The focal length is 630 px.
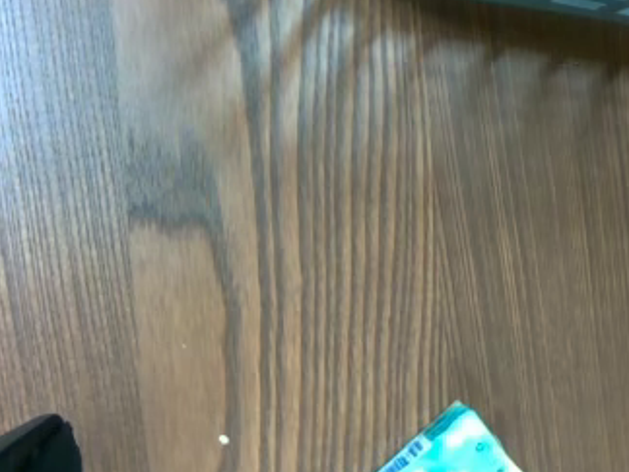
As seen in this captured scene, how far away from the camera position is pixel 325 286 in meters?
0.321

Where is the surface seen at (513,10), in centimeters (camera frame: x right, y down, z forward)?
(11.0, -12.4, 33.4)

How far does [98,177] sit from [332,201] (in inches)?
4.36

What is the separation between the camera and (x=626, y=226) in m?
0.344

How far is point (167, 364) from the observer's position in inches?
12.26

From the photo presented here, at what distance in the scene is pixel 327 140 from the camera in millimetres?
321

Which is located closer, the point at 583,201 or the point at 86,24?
the point at 86,24

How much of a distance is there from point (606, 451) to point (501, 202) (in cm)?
15.6

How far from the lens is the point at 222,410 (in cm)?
31.5

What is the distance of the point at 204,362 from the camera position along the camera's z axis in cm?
31.3

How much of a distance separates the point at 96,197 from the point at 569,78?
0.840 ft

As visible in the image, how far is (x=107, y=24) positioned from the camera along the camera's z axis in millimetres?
307

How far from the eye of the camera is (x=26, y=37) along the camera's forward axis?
0.302 meters

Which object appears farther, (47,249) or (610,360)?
(610,360)

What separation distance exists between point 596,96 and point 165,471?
0.301m

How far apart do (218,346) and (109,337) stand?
0.162 feet

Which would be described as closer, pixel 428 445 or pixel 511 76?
pixel 428 445

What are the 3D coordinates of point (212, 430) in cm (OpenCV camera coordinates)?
(-4.8, 9.4, 31.4)

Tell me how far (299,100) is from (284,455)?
0.177 m

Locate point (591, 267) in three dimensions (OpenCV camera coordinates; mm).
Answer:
(157, 18, 341)

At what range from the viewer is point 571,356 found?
0.340 m
